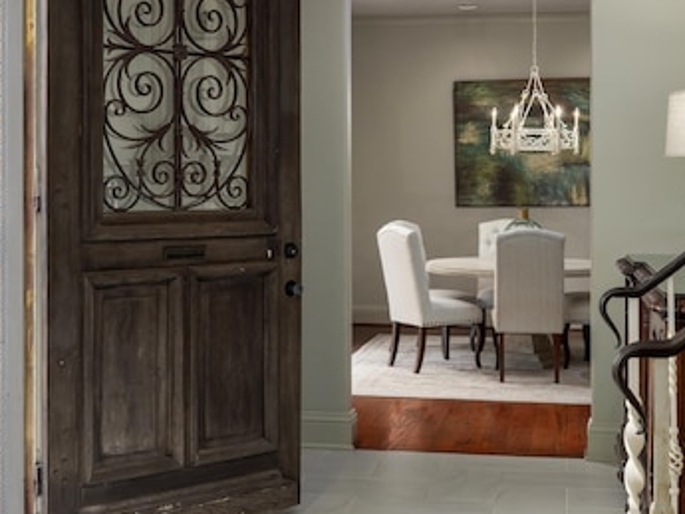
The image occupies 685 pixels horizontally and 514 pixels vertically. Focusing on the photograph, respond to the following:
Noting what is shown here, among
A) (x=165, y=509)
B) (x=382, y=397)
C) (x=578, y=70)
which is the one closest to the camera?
(x=165, y=509)

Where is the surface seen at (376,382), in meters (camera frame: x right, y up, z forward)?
(0.21, -0.78, 6.69)

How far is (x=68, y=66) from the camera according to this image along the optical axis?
11.0ft

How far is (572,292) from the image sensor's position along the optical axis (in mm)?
7119

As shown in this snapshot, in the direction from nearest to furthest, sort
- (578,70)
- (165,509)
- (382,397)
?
(165,509) < (382,397) < (578,70)

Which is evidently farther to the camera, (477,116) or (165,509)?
(477,116)

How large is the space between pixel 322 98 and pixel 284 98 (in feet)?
3.87

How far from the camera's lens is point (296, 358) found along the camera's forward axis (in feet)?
13.1

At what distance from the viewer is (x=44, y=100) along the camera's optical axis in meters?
3.32

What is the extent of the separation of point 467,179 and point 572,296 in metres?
2.32

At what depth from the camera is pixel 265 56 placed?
3.86 m

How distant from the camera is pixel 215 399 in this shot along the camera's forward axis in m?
3.80

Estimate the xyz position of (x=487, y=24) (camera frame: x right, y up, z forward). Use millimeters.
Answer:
(1267, 2030, 9101)

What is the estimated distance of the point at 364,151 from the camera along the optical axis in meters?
9.34

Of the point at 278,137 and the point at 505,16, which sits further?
the point at 505,16

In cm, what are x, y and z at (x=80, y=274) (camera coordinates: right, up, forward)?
(-84, -6, 343)

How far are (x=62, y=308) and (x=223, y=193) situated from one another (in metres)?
0.75

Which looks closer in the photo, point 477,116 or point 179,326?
point 179,326

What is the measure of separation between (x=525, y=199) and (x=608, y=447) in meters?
4.50

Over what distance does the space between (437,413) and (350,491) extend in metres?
1.49

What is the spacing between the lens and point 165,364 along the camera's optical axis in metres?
3.66

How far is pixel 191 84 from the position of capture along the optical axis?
374 centimetres

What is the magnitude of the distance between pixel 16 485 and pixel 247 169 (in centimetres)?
132
